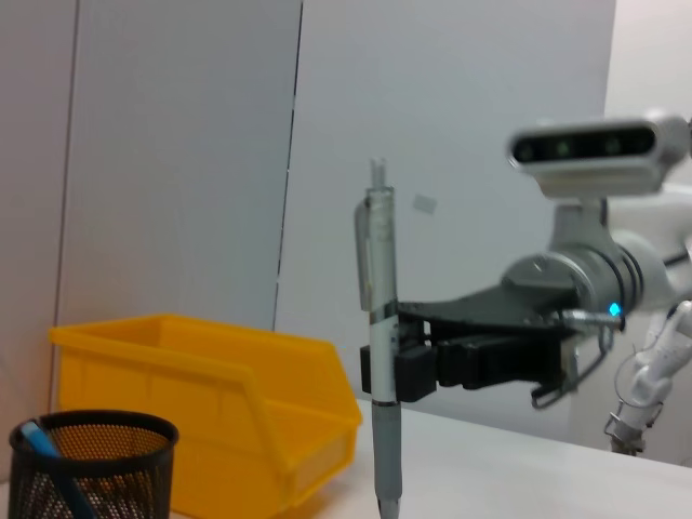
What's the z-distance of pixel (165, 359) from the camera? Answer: 47.5 cm
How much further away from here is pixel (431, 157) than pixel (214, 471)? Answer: 36.7 cm
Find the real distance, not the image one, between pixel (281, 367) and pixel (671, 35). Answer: 206.9 cm
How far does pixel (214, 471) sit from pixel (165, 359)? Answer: 8.7 cm
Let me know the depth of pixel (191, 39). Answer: 66.9 cm
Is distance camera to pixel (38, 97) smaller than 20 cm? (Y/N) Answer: N
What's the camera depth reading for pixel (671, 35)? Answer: 212.0 cm
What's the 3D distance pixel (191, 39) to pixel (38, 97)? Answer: 20.7 cm
